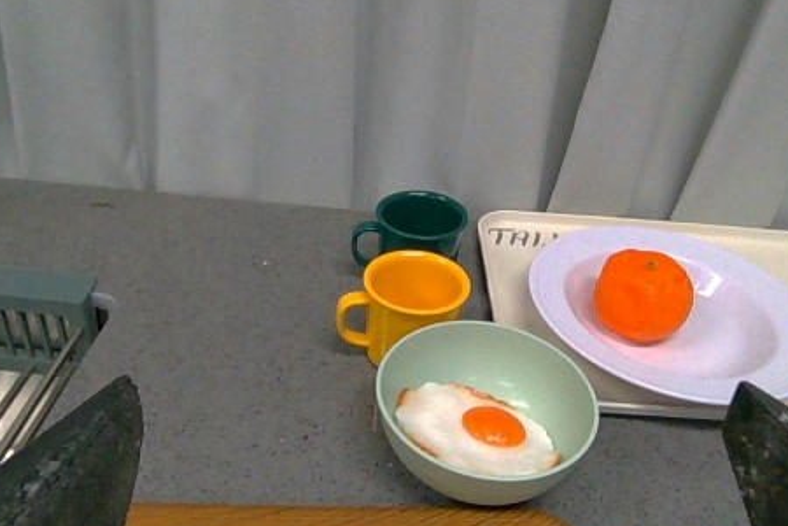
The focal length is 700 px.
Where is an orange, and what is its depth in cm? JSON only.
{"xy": [641, 291], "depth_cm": 52.7}
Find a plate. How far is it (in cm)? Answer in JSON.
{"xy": [752, 330], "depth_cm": 57.6}
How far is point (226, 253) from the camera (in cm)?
64.5
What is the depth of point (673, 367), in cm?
54.0
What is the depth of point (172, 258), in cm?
63.6
